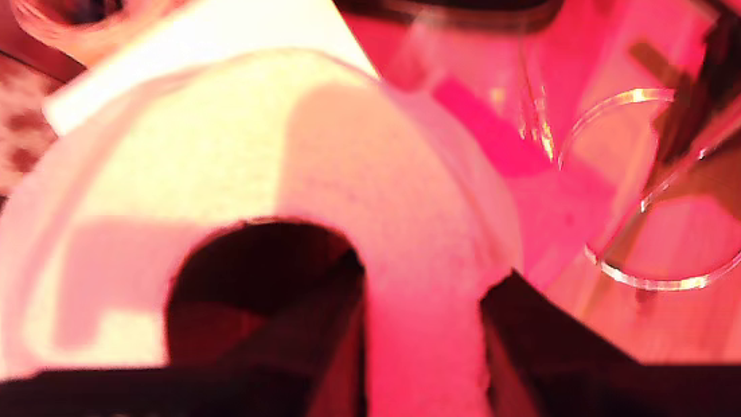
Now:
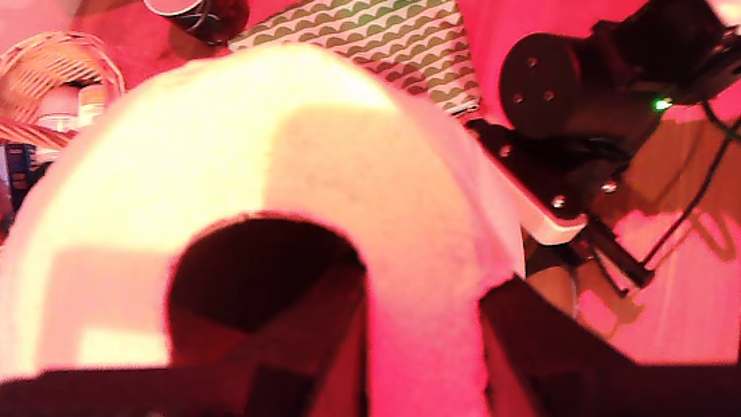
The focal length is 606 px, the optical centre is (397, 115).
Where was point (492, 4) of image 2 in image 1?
out of view
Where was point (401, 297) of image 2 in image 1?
moved
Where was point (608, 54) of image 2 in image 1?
moved
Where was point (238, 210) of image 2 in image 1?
moved
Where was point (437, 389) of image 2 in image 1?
moved
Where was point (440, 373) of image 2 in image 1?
moved
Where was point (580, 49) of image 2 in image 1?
moved
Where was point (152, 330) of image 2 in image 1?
moved
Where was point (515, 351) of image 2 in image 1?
on the gripper
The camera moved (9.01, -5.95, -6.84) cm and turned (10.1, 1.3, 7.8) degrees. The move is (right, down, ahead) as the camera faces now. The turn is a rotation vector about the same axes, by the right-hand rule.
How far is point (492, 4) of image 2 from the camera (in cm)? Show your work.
Same point in image 1: out of view, so can't triangulate
Estimated depth ≈ 59.4 cm
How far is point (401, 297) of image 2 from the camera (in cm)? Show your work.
Same point in image 1: it moved, so can't triangulate
Estimated depth ≈ 10.1 cm
